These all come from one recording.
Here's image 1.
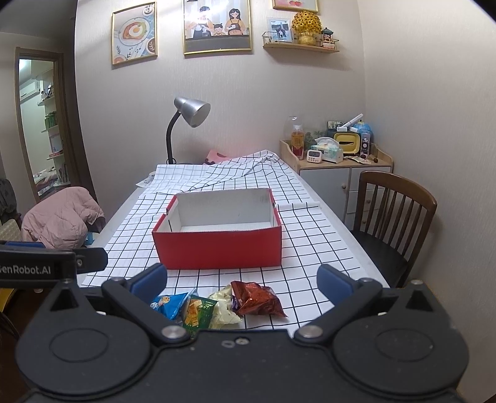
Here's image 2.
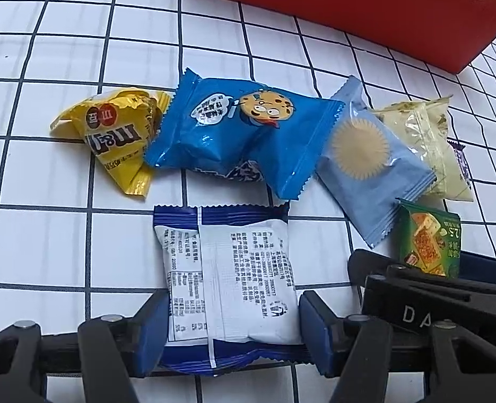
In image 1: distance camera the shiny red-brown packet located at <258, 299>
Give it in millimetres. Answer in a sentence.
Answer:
Looking through the camera, the shiny red-brown packet located at <258, 299> is about 355 mm away.
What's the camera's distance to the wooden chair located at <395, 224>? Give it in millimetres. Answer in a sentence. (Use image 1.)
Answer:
The distance between the lens and the wooden chair located at <395, 224> is 982 mm.
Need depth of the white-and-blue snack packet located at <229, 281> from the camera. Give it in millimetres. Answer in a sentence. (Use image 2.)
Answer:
The white-and-blue snack packet located at <229, 281> is at a depth of 155 mm.
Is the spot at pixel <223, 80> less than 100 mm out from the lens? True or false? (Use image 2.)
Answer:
false
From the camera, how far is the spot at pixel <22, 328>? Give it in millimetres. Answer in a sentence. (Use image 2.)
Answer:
The spot at pixel <22, 328> is at a depth of 86 mm.
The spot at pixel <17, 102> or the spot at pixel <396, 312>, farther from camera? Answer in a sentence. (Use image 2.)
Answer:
As for the spot at pixel <17, 102> and the spot at pixel <396, 312>, the farther away is the spot at pixel <17, 102>.
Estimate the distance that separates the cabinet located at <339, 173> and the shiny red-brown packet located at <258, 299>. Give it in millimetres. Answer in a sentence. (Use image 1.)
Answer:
The segment joining the cabinet located at <339, 173> and the shiny red-brown packet located at <258, 299> has a length of 944 mm.
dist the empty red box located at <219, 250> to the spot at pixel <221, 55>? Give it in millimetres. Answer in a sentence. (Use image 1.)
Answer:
From the empty red box located at <219, 250> to the spot at pixel <221, 55> it is 1140 mm.
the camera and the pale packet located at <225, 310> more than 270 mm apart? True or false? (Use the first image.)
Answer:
true
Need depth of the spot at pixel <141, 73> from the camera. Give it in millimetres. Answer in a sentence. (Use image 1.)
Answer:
The estimated depth of the spot at pixel <141, 73> from the camera is 1101 mm.
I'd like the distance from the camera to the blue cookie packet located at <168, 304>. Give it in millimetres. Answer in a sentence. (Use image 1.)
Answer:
The blue cookie packet located at <168, 304> appears at a camera distance of 357 mm.
